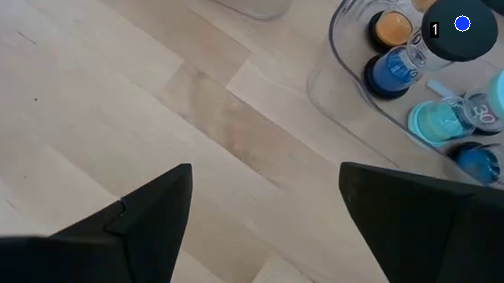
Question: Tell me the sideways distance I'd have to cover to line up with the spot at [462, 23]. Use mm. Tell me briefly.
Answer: For the spot at [462, 23]: 133 mm right.

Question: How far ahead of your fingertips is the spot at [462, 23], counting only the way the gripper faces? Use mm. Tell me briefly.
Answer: 104 mm or so.

